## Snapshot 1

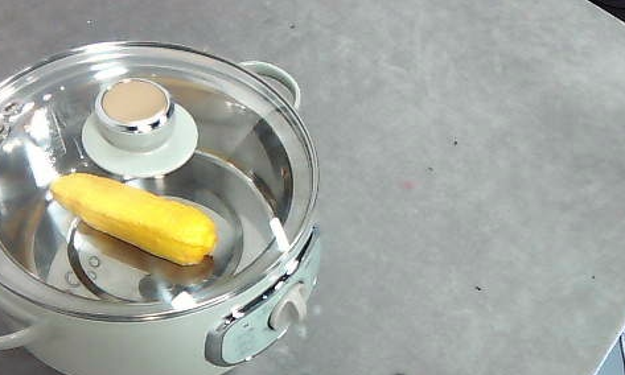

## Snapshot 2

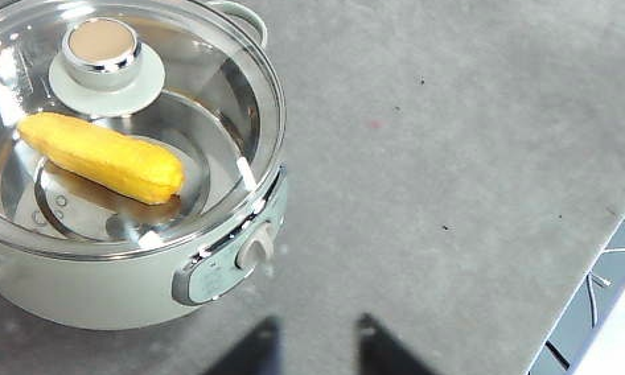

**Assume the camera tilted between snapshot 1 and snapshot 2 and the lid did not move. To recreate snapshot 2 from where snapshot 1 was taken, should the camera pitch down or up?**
Down

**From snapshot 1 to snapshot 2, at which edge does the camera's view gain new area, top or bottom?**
Bottom

